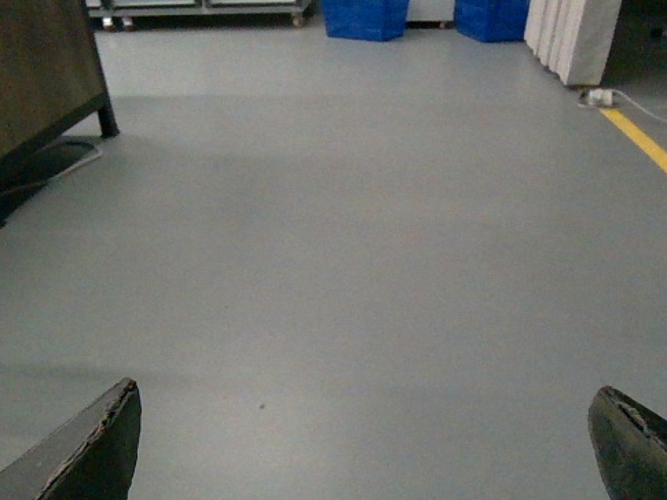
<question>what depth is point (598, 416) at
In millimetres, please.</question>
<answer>about 96 millimetres</answer>
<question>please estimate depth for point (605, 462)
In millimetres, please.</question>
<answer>about 93 millimetres</answer>
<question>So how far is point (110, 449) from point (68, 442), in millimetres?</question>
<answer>about 8 millimetres</answer>
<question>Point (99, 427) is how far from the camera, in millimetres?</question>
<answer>about 81 millimetres</answer>
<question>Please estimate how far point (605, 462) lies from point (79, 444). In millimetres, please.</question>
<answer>about 86 millimetres</answer>
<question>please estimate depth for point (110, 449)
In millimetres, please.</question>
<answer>about 83 millimetres</answer>
